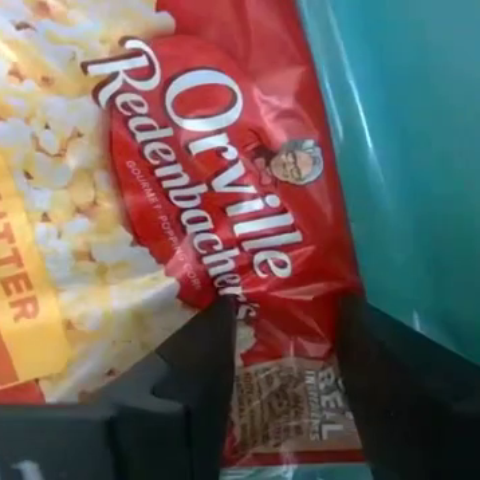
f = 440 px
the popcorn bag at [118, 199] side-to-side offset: Left by 1.5 inches.
